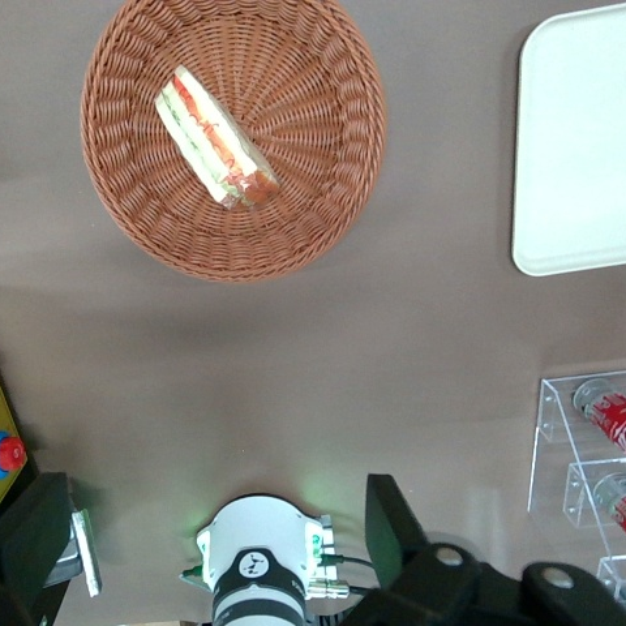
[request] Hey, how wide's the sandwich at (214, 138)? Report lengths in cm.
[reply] ~5.3 centimetres
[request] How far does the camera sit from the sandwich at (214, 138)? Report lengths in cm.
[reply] ~44.5 centimetres
